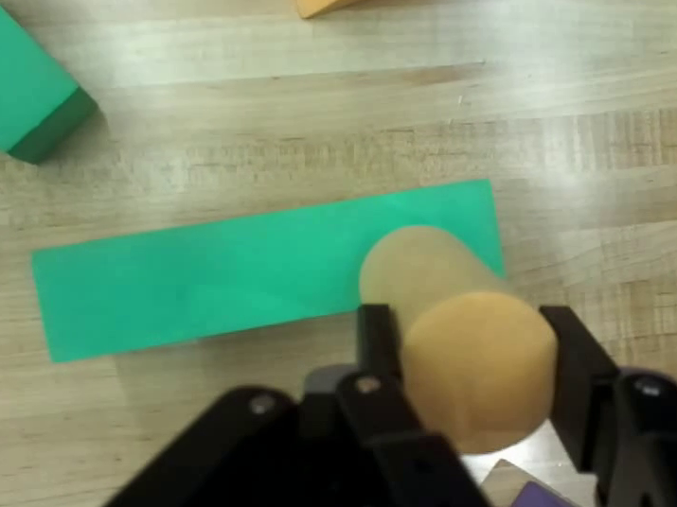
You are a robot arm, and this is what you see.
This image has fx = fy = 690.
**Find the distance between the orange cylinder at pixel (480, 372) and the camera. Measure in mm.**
148 mm.

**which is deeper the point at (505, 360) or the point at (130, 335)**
The point at (130, 335).

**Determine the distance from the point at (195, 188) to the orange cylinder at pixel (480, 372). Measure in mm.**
183 mm.

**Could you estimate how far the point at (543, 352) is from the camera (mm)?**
149 mm.

